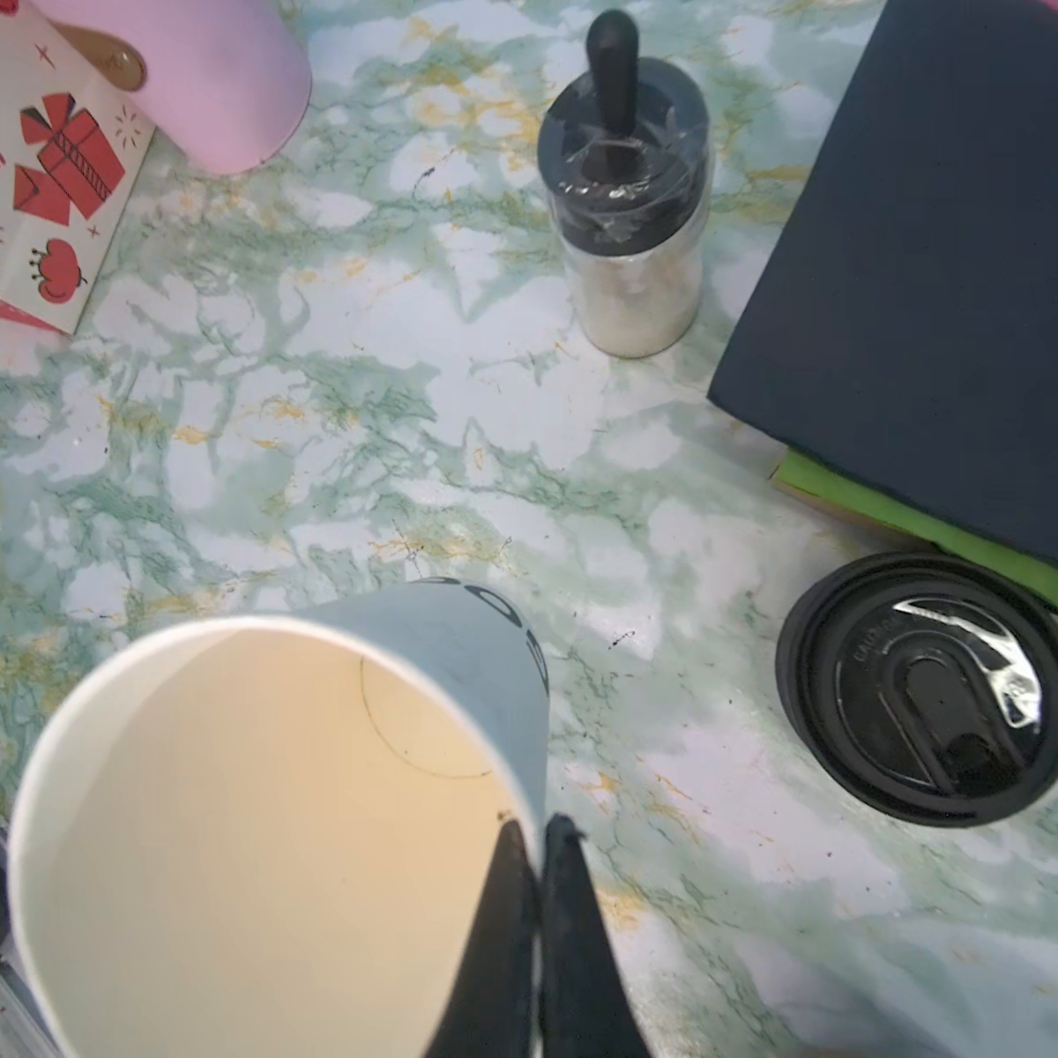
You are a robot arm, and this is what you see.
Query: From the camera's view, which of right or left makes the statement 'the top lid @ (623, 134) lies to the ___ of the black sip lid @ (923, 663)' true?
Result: left
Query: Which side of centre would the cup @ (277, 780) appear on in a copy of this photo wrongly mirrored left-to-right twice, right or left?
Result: left
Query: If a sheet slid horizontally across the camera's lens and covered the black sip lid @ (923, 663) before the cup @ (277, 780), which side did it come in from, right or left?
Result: right
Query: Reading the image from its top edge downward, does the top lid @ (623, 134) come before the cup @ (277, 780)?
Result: yes
